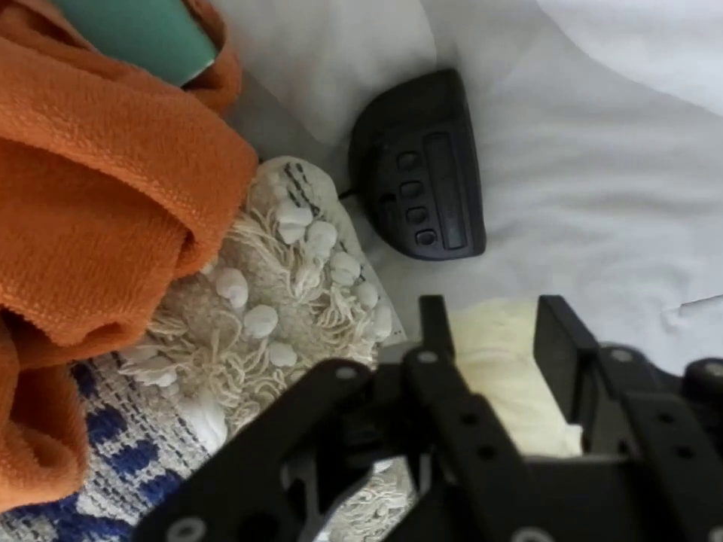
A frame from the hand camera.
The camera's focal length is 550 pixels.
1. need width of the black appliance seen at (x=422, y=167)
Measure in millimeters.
65 millimeters.
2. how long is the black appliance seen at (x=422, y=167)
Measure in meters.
0.093 meters.
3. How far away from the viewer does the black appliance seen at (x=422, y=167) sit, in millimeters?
268 millimeters.
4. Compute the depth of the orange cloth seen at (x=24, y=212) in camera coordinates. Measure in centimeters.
17.7 centimeters.
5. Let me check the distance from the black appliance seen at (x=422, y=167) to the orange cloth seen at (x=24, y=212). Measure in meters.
0.164 meters.
